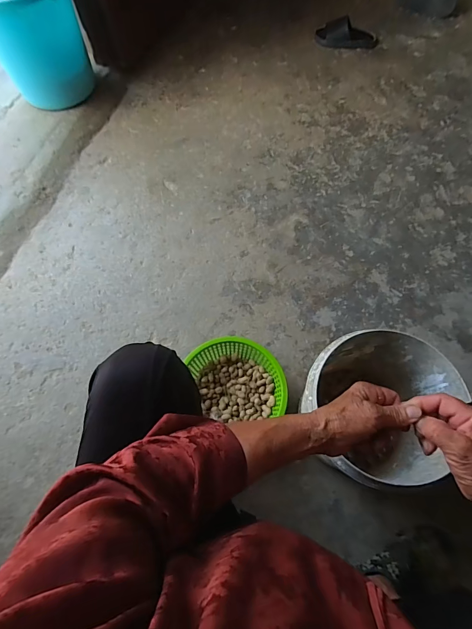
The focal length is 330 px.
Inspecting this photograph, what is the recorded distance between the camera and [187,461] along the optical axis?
0.326m

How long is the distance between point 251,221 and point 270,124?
453 millimetres

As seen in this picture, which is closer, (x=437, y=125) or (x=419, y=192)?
(x=419, y=192)

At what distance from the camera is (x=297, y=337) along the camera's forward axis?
0.874 metres

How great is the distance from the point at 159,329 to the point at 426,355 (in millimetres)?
616

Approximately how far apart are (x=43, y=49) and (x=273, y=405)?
126.5cm

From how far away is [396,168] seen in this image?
1.124 m

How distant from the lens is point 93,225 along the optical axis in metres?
1.029

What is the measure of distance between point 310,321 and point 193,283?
33.8cm

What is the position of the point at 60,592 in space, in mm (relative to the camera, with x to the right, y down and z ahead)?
(-85, 135, 162)

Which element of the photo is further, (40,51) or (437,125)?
(437,125)

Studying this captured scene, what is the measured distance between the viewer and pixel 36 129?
114.4 cm

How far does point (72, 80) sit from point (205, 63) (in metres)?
0.533

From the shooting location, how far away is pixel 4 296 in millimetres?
931

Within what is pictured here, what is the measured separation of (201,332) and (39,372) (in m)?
0.421

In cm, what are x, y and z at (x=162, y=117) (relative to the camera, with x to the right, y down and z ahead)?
(-27.3, -72.9, 123.8)

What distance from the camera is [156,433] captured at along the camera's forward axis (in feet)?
1.184

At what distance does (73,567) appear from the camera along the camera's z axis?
193 mm

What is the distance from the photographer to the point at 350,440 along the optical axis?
36.7cm

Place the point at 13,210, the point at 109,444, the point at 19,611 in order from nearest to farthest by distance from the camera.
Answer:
the point at 19,611 < the point at 109,444 < the point at 13,210

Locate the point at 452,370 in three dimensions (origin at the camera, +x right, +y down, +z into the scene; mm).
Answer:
(373, 97, 578)

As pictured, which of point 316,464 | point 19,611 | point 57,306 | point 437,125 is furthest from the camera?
point 437,125

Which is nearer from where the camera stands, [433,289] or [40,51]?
[433,289]
